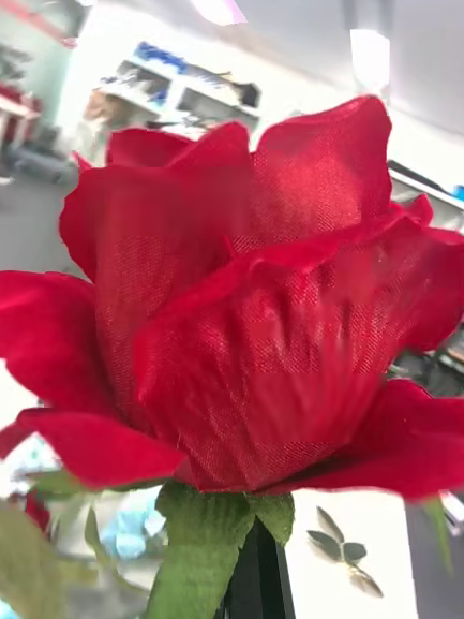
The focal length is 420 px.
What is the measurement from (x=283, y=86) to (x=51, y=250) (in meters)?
3.569

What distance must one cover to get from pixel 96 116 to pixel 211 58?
161.0 cm

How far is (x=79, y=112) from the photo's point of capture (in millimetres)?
5175

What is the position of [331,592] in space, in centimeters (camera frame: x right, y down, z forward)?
(12.9, 36.7, 54.3)

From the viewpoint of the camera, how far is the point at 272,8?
3.994 meters

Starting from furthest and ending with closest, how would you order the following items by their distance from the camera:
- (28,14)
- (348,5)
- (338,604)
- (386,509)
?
(28,14), (348,5), (386,509), (338,604)

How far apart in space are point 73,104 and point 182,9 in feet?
5.562

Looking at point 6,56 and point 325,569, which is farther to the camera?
point 6,56

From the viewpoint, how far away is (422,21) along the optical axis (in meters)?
3.261

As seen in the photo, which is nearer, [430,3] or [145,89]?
[430,3]

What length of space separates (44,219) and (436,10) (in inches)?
141.47

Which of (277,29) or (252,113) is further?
(252,113)

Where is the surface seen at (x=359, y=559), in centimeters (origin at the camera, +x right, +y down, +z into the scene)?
(18.5, 36.4, 61.0)

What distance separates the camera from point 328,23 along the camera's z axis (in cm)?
384.3

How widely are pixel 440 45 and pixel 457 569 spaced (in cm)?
377.8

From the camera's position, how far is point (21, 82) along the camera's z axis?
4.562 meters

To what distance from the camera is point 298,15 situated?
12.880ft

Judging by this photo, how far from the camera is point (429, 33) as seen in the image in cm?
335.7

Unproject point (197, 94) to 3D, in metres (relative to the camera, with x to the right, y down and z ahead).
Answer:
(-0.421, -2.643, 5.114)

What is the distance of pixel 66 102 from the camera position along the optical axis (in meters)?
5.015

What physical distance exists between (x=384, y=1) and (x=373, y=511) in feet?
12.650

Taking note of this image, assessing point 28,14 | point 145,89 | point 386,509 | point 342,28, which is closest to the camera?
point 386,509

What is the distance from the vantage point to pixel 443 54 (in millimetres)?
3521
